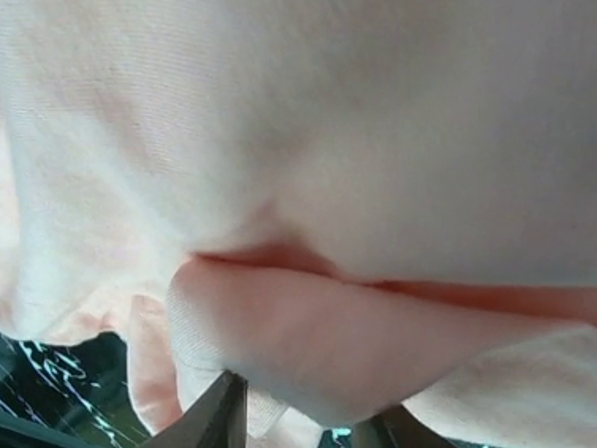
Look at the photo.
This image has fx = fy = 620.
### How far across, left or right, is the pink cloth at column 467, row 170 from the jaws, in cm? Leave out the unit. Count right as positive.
2.6

